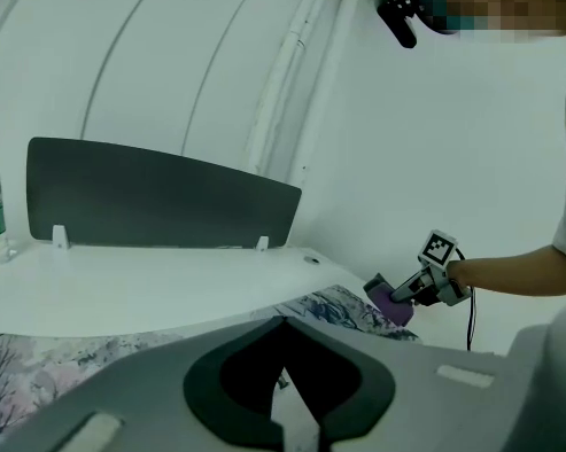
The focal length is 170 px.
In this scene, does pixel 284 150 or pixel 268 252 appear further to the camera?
pixel 284 150

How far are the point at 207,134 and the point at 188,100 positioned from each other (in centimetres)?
12.2

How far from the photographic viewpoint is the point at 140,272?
303 mm

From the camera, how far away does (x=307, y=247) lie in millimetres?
843

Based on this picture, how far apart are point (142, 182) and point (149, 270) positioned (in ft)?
0.666

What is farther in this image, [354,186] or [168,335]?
[354,186]

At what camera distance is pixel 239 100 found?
0.511 metres

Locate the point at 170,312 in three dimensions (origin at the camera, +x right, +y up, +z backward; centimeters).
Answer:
(-19.1, -14.5, -24.2)

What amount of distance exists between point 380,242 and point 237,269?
534 mm

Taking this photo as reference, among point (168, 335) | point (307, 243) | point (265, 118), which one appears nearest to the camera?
point (168, 335)

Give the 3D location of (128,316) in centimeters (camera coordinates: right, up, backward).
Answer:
(-24.7, -14.0, -19.8)

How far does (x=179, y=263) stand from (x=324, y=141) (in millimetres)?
786

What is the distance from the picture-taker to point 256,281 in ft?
1.393

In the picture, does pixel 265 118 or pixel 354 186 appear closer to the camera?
pixel 265 118

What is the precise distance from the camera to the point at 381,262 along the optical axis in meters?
0.611

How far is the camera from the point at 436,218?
1.606 ft

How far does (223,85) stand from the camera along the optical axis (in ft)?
1.513

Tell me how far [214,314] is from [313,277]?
1.141ft

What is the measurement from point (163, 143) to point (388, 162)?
0.783m

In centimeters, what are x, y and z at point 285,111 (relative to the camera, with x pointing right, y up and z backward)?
(0.9, 45.4, -62.0)

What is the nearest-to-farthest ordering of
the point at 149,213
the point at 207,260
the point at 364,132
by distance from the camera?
the point at 149,213, the point at 207,260, the point at 364,132

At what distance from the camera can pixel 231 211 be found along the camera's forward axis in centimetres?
50.4

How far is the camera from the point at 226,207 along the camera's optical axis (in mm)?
490
